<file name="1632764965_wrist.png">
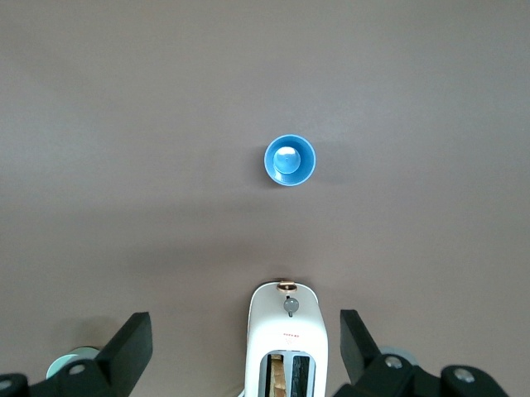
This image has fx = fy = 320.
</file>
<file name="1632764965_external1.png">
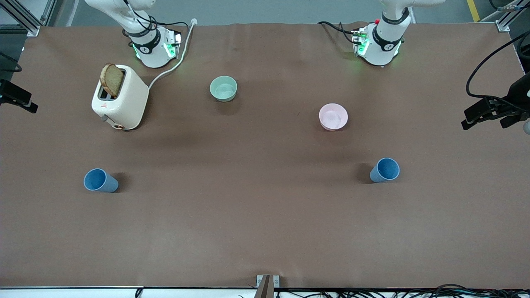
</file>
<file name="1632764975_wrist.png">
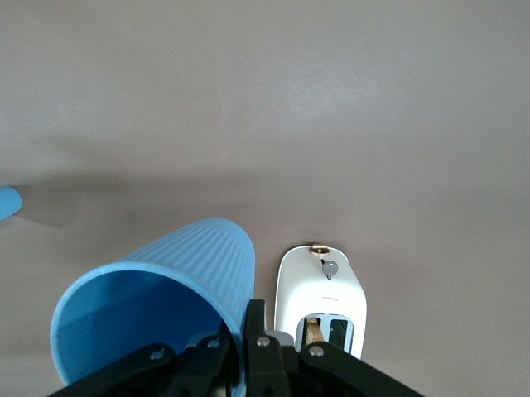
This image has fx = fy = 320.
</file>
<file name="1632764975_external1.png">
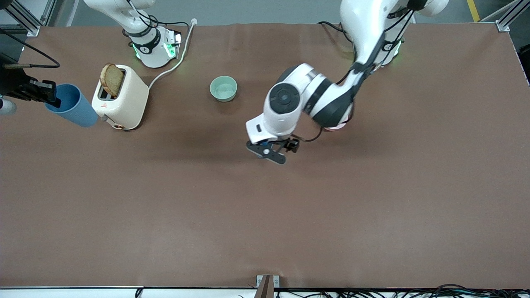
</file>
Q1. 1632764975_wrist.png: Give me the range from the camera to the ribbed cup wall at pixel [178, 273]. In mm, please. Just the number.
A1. 121

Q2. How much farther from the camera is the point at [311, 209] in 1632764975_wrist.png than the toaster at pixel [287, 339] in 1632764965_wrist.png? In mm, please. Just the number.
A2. 120

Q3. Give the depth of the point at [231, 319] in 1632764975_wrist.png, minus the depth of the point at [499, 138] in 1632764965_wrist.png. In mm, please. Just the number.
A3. -491

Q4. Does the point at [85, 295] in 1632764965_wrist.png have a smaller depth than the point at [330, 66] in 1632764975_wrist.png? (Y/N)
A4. N.

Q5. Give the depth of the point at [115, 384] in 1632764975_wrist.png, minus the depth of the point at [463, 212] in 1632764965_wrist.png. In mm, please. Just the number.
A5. -540

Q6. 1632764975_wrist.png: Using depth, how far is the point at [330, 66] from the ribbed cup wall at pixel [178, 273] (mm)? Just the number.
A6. 531

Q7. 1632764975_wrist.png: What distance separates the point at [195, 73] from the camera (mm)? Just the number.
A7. 566

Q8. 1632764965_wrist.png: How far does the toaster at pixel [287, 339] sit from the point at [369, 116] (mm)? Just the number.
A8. 427

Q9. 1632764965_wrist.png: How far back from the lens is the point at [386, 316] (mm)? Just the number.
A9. 667

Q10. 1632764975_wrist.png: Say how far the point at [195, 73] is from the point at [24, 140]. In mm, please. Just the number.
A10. 353

